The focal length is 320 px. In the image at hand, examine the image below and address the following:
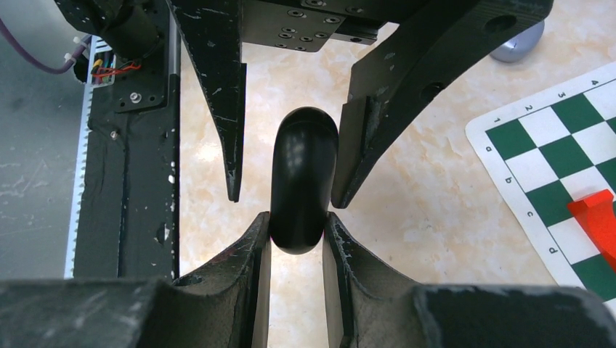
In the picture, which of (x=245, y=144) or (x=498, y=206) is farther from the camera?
(x=245, y=144)

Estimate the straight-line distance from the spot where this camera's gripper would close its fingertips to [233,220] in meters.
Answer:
0.21

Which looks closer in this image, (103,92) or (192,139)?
(192,139)

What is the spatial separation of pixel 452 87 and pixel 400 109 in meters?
0.28

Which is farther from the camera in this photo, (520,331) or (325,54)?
(325,54)

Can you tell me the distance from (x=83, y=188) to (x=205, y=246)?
17.4 centimetres

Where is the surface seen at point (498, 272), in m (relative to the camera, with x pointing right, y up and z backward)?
(0.180, -0.091, -0.294)

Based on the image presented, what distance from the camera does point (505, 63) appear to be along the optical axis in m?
0.35

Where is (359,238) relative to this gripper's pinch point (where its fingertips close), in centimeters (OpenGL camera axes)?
(5.6, -4.3, -17.1)

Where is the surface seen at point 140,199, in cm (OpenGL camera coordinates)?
(-19.5, -2.7, -36.3)

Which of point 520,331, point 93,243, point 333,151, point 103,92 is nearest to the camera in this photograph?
point 520,331

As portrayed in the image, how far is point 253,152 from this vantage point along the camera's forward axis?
1.193 ft

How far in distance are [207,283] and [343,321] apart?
0.03m

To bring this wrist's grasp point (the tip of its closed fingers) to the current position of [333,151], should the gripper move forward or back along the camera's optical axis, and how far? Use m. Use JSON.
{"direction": "back", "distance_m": 0.026}

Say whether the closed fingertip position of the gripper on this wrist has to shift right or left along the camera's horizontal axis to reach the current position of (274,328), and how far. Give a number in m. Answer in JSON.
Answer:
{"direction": "left", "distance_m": 0.029}

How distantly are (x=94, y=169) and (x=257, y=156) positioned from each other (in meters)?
0.20

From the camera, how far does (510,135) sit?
32.9cm

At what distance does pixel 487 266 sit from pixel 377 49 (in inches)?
10.23

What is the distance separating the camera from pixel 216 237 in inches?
13.39

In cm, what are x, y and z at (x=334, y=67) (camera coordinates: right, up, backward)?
(3.2, 13.3, -38.2)

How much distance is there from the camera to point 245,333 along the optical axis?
0.07 meters

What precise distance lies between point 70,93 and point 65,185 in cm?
13.2

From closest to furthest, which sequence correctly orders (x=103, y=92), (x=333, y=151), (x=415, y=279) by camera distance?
(x=333, y=151) → (x=415, y=279) → (x=103, y=92)

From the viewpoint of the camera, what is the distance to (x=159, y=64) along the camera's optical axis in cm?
40.6

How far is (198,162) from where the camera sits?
0.37 m

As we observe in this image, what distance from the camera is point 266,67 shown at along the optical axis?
1.297 ft

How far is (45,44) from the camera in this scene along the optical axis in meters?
0.45
